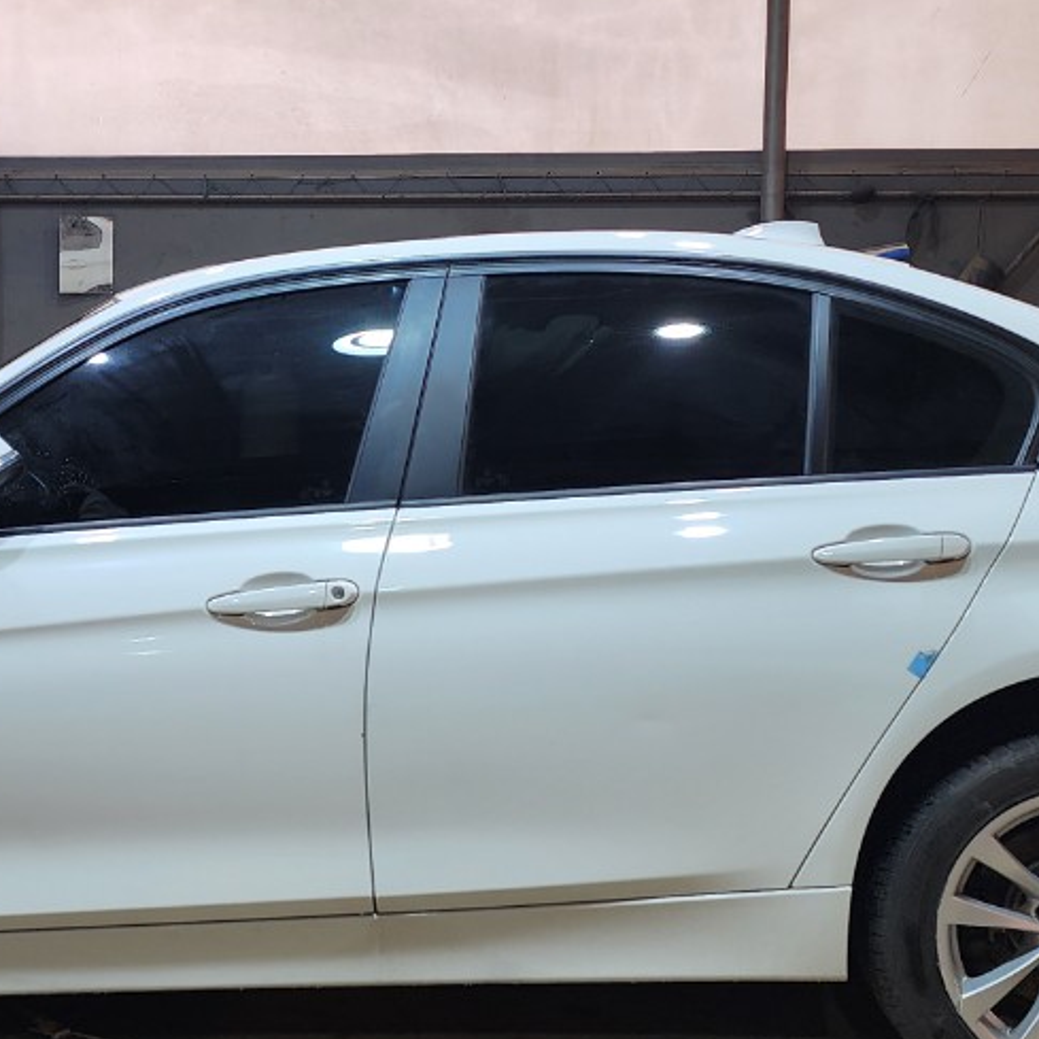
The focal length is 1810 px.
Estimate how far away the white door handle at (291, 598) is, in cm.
282.8
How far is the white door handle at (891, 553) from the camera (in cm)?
278.5
